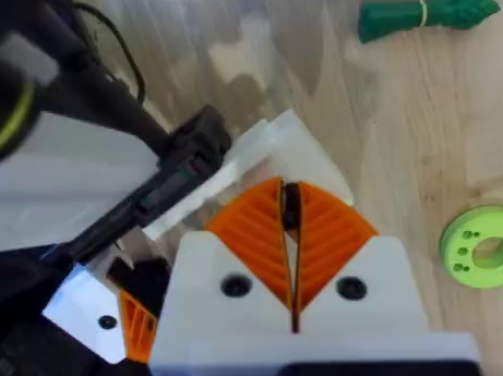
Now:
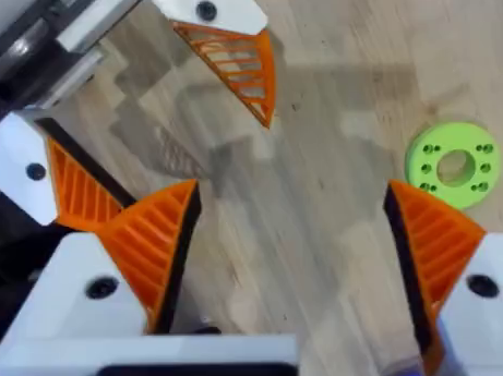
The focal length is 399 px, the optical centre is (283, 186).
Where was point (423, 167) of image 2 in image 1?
[460, 249]
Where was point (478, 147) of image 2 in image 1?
out of view
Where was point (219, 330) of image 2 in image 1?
hidden
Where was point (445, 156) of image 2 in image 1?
[483, 242]
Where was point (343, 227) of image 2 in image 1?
hidden
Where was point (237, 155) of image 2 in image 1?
hidden
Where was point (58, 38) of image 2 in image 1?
[144, 231]
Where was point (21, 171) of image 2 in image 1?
[93, 322]
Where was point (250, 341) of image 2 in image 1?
on the gripper
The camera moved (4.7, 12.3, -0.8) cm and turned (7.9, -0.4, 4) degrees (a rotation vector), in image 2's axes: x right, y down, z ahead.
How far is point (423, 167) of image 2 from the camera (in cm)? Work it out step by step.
Match in image 1: (460, 249)
Lens distortion: small
With the camera's turn undone = (460, 249) rotated by (-7.9, 0.4, -4) degrees = (475, 294)
Shift in y = 294 - 167 = 127 px
Pixels from centre = 294 - 186 = 108 px
Depth = (focal length * move down - pixels from centre * move ahead) / shift = (399 * 12.3 - 108 * (-0.8)) / 127 = (4907.7 - (-86.4)) / 127 = 4994.1 / 127 = 39.3 cm
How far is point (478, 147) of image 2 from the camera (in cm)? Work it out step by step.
Match in image 1: out of view, so can't triangulate
Depth by eye: about 39.0 cm
